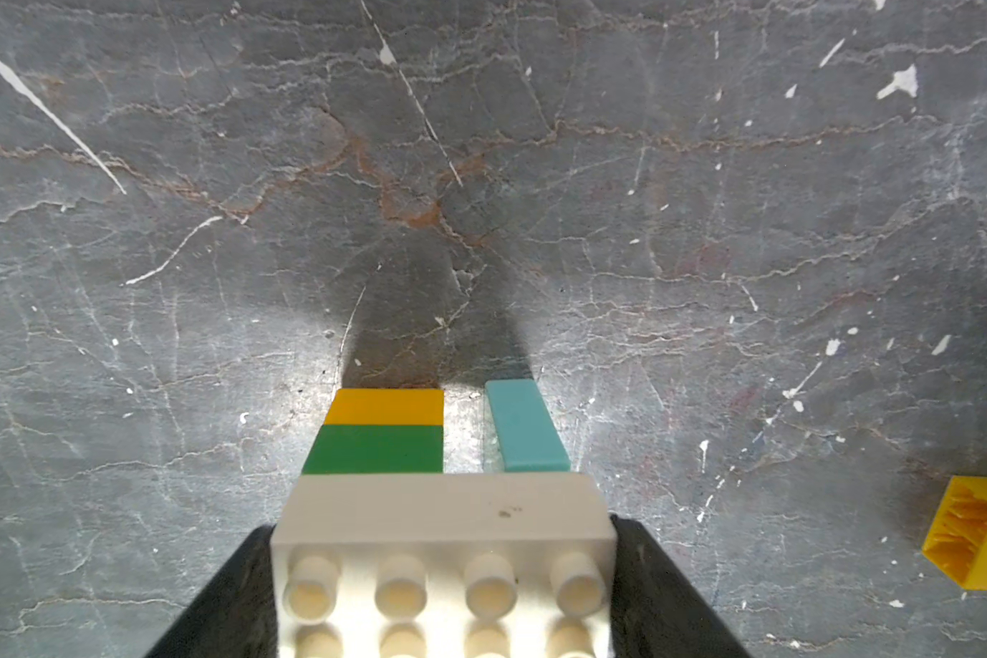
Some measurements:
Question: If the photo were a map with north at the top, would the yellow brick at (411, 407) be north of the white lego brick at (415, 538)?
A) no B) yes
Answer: B) yes

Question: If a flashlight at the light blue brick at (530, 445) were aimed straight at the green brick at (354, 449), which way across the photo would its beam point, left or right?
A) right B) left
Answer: B) left

